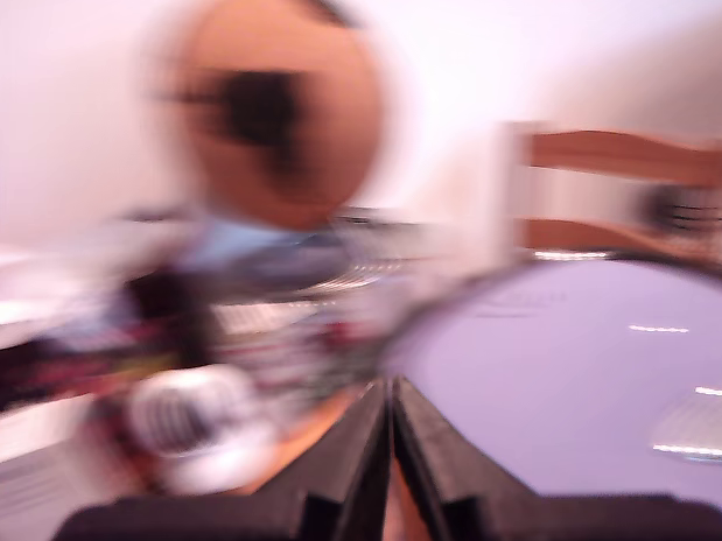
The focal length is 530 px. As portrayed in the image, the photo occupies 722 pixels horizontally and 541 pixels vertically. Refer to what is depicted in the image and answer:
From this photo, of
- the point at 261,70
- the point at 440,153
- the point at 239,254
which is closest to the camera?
the point at 261,70

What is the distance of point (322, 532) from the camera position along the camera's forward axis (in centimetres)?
6.4

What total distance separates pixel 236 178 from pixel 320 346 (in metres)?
0.20

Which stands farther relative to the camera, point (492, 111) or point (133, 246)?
point (492, 111)

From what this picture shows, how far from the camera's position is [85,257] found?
51.7 cm

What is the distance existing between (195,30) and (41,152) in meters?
0.25

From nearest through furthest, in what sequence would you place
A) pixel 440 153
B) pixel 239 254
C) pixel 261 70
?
pixel 261 70, pixel 239 254, pixel 440 153

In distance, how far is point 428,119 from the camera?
85.2 centimetres

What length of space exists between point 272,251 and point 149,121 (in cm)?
20.4

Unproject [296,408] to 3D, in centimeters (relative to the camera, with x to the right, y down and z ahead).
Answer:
(-6.6, 14.2, 54.4)

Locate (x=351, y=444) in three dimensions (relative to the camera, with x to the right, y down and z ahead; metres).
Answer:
(-0.002, 0.031, 0.095)

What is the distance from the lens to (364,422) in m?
0.10

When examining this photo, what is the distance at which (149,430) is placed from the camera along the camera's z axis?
1.508 ft

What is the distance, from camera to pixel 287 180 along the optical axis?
48.3 centimetres

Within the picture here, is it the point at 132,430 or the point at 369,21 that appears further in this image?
the point at 369,21

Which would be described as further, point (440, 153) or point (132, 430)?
point (440, 153)

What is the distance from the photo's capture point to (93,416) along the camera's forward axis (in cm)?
47.0

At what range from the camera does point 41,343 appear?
462 millimetres

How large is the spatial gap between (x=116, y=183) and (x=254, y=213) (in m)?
0.21

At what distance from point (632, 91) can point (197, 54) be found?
3.320 ft

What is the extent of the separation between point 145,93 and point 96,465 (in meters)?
0.40

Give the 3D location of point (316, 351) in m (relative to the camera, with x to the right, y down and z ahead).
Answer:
(-0.048, 0.088, 0.573)

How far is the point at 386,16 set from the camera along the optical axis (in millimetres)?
767
